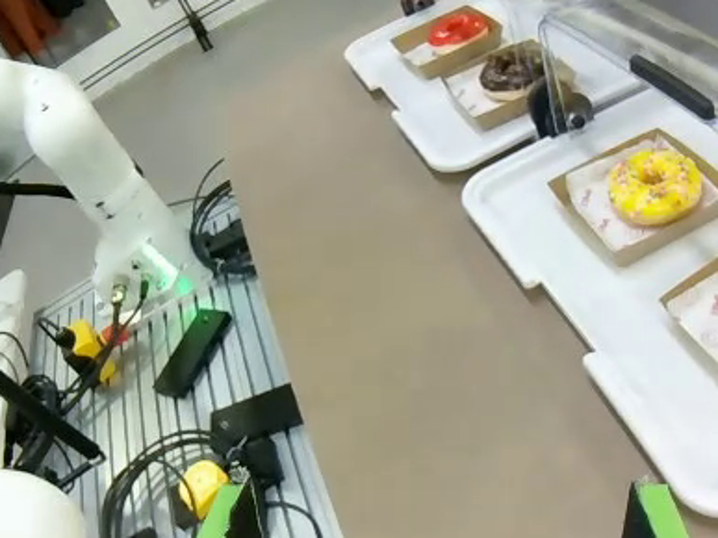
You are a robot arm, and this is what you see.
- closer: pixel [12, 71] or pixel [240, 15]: pixel [12, 71]
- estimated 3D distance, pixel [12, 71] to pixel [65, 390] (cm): 49.5
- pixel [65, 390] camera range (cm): 98.4
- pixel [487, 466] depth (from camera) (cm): 51.4
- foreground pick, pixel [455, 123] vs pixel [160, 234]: pixel [455, 123]
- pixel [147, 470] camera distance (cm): 85.1
